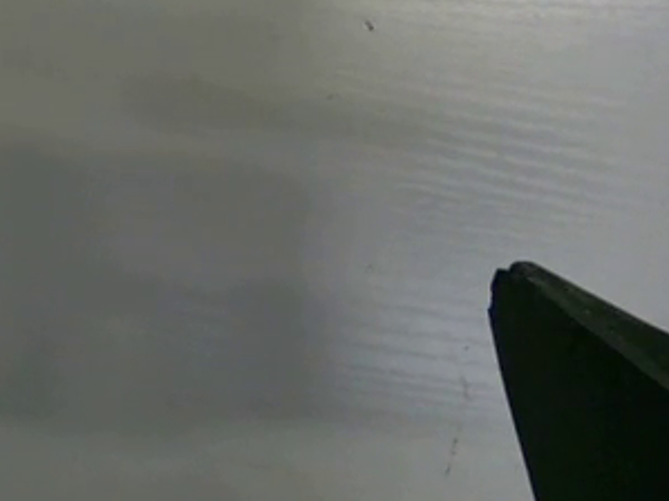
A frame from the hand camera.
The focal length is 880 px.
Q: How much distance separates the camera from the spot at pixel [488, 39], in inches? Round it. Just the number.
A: 9
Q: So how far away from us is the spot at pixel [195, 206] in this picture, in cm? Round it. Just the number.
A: 23
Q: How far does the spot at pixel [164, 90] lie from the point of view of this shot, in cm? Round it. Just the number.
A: 22
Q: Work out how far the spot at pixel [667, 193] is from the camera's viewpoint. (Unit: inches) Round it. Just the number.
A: 9
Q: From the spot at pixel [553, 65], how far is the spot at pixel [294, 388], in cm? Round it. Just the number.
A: 11
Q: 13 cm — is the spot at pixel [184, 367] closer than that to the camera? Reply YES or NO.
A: NO
